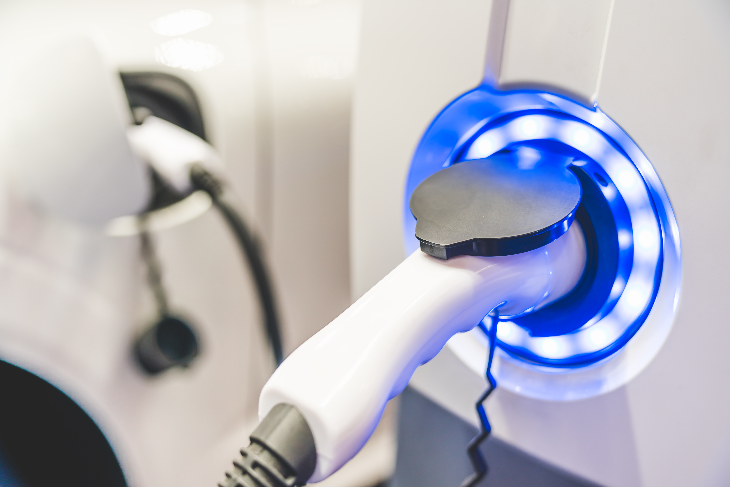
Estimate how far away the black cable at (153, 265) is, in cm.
100.0
